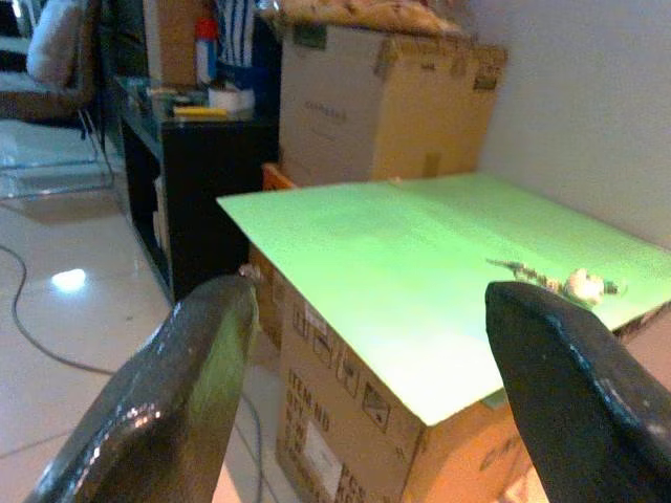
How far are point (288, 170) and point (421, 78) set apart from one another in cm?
38.0

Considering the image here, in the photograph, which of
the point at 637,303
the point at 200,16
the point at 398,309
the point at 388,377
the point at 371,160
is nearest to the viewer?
the point at 388,377

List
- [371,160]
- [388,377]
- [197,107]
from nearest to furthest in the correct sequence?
[388,377] < [371,160] < [197,107]

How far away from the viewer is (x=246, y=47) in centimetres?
117.3

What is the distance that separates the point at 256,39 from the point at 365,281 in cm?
96.5

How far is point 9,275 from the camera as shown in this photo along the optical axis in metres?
1.196

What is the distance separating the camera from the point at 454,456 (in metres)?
0.554

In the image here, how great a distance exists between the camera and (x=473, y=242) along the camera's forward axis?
610mm

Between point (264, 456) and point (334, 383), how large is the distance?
37.5 centimetres

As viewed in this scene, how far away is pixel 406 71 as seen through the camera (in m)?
0.720

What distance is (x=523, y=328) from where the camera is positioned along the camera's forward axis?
0.083 meters

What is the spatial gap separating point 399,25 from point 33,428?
105.4 centimetres

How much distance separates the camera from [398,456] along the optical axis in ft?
1.692

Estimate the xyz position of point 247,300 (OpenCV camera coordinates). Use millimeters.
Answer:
(-21, 10, 93)

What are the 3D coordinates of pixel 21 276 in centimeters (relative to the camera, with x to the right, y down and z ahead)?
(-92.1, 6.1, 120.0)

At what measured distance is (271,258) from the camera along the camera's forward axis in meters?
0.497

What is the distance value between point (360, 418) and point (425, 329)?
22.5cm

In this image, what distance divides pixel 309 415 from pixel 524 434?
67.3 centimetres

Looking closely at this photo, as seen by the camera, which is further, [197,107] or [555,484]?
[197,107]

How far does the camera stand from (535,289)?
0.086 metres

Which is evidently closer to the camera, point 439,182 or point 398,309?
point 398,309

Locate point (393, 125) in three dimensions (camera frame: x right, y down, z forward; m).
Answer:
(0.094, -0.234, 0.764)

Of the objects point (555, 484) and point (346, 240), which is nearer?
point (555, 484)
